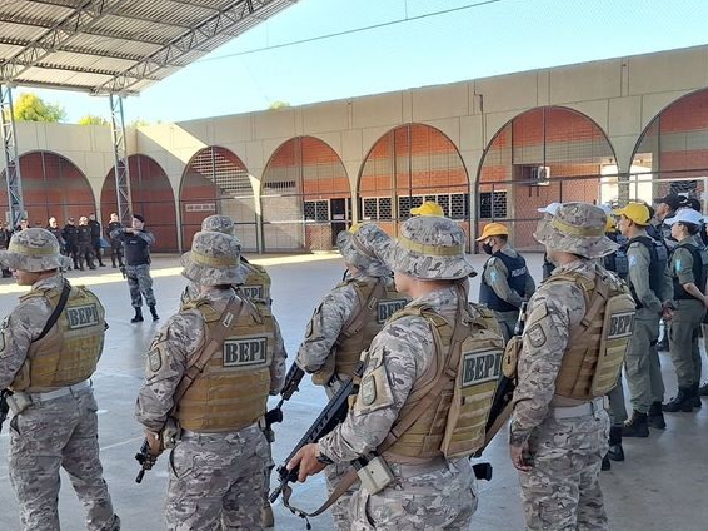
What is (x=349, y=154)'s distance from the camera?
28.7m

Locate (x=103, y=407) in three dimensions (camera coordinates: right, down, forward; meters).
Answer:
(-2.43, 1.38, 7.58)

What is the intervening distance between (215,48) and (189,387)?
23.9 metres

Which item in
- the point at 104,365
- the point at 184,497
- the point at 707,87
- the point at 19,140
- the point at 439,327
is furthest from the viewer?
the point at 19,140

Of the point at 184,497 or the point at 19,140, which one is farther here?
the point at 19,140

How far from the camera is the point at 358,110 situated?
28.4 meters

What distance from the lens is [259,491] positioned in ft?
10.3

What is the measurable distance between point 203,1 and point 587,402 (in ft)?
71.5

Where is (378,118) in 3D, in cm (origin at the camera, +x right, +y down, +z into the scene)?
(80, -492, 2792)

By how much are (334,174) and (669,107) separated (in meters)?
11.9

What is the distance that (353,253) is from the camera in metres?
4.24

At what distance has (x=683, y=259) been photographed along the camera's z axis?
6986mm

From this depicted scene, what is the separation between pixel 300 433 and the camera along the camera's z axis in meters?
6.56

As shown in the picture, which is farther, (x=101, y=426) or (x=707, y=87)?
(x=707, y=87)

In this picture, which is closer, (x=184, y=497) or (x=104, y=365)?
(x=184, y=497)

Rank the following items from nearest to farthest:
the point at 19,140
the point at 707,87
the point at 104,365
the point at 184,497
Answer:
the point at 184,497
the point at 104,365
the point at 707,87
the point at 19,140

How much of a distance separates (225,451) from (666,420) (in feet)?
16.4

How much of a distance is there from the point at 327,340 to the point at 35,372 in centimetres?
141

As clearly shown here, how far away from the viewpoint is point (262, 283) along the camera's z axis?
5.03 m

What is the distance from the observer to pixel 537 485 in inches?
125

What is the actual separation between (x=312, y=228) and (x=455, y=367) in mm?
28422

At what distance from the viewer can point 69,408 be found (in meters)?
3.66

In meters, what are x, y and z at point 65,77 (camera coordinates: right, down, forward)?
(-9.21, -5.95, 25.89)
